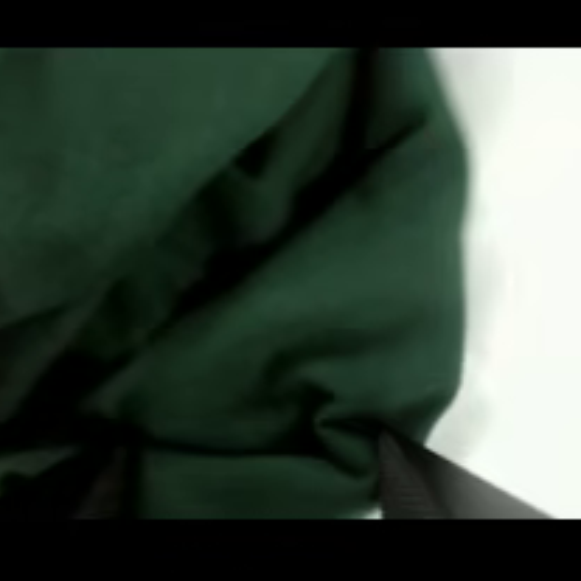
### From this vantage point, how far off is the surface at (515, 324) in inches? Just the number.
7.6

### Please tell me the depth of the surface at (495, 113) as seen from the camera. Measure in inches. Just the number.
7.6

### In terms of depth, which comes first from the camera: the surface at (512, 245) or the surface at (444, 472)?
surface at (444, 472)

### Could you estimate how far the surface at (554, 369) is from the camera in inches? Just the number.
7.5

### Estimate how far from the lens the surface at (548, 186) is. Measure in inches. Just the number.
7.5

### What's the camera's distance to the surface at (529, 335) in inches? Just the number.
7.5

